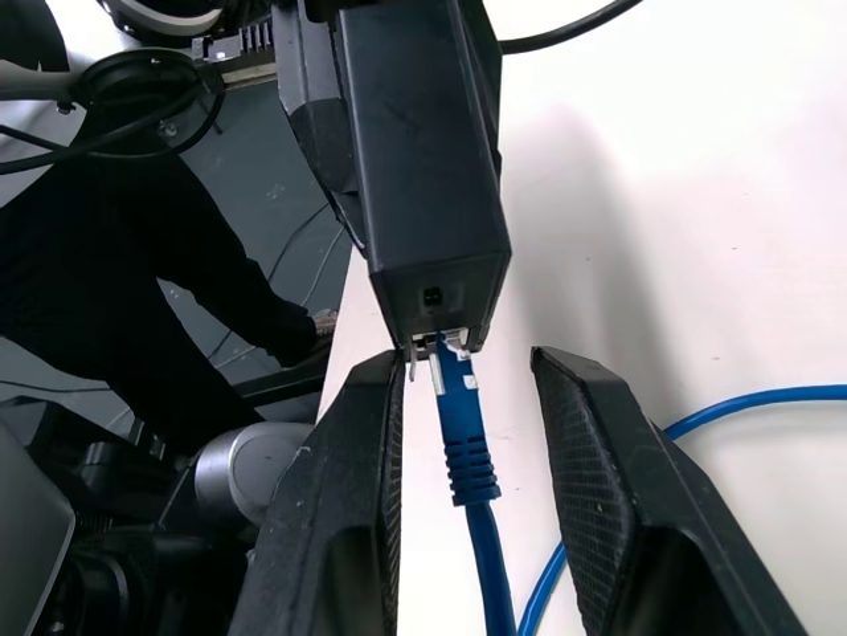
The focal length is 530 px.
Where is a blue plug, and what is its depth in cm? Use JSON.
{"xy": [450, 363], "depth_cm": 10.7}
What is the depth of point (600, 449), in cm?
6.6
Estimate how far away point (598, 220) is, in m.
0.26
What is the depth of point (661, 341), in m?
0.22
